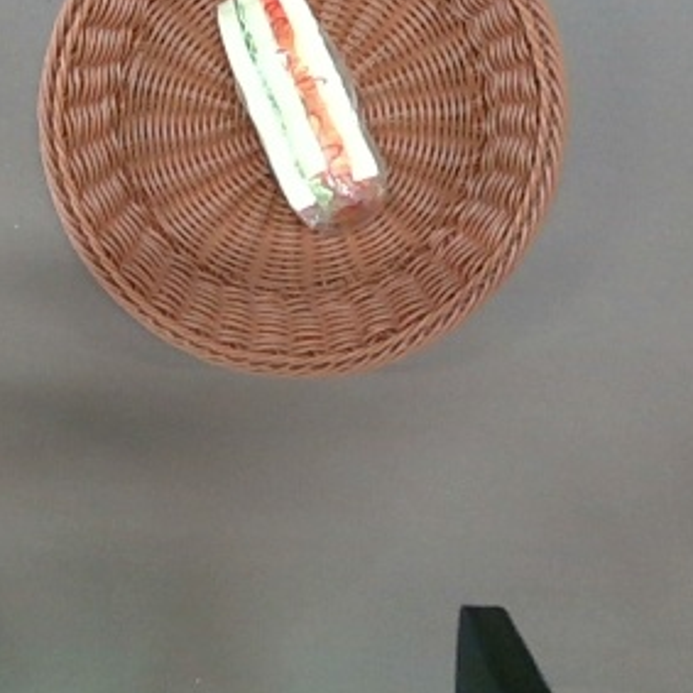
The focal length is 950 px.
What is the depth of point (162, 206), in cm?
58.7
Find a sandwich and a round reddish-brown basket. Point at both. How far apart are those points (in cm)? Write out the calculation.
Sandwich: at (299, 96), depth ≈ 47.9 cm
Round reddish-brown basket: at (140, 206), depth ≈ 58.5 cm
Gap across the image ≈ 10.3 cm
Depth gap = 58.5 − 47.9 = 10.6 cm
Total distance = √(gap across the image² + depth gap²) = √(10.3² + 10.6²) = 14.8 cm
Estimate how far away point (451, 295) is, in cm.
56.2
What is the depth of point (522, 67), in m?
0.525
